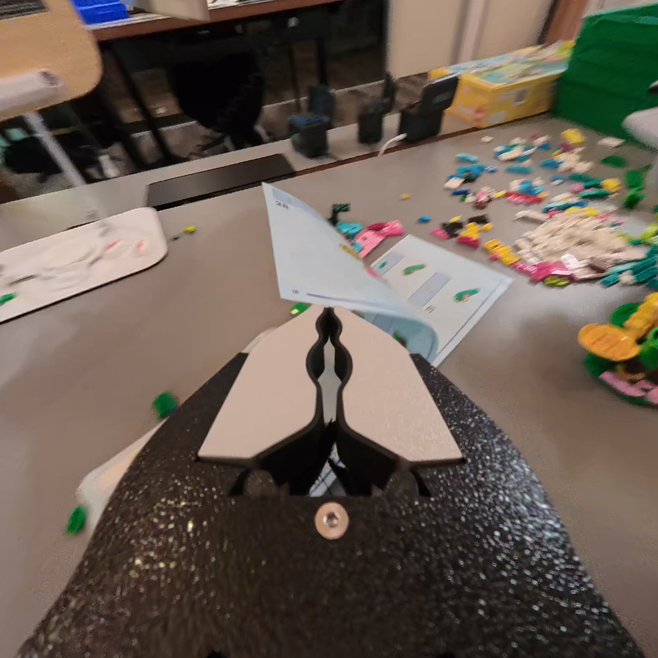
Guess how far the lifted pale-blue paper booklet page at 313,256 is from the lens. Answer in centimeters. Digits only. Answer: 16.4
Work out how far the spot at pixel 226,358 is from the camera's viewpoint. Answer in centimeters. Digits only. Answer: 25.3
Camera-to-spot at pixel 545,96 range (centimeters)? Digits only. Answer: 51.5
